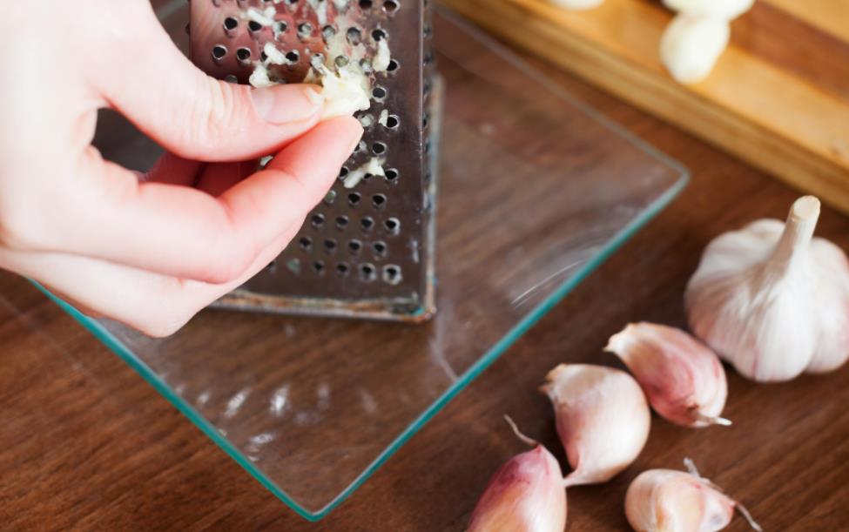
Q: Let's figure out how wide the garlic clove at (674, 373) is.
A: 0.018m
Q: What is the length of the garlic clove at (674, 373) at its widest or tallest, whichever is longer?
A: 0.032m
